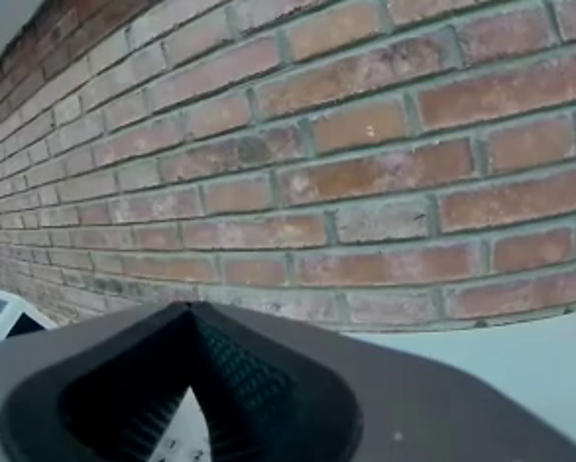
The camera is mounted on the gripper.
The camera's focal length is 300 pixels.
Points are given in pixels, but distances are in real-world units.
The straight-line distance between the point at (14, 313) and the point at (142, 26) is 44 cm.
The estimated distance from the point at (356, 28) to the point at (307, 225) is 24 cm.
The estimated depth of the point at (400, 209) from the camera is 36 cm.
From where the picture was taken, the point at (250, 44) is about 33 cm away.
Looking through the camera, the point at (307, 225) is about 40 cm away.
